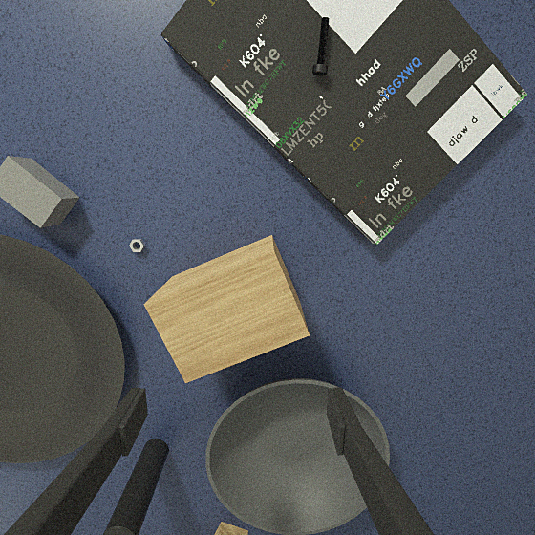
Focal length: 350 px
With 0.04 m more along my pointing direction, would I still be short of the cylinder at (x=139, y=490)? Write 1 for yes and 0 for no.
1
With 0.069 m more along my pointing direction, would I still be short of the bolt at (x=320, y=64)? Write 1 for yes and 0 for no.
1
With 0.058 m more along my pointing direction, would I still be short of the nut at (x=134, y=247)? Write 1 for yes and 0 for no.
1
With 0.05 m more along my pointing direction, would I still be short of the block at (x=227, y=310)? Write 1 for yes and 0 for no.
1
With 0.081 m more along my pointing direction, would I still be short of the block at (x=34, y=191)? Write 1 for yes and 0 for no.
1
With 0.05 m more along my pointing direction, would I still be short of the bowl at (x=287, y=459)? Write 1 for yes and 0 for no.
1
